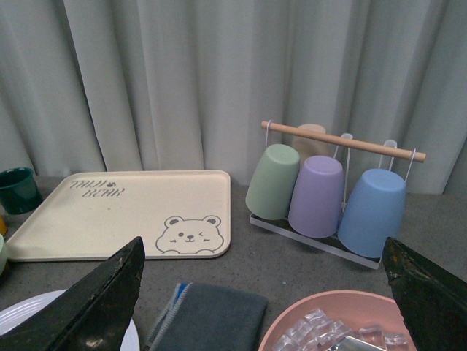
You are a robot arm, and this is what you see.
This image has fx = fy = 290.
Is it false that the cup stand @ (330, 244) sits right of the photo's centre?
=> no
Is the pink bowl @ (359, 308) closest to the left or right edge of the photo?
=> right
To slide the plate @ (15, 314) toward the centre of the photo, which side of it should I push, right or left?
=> left
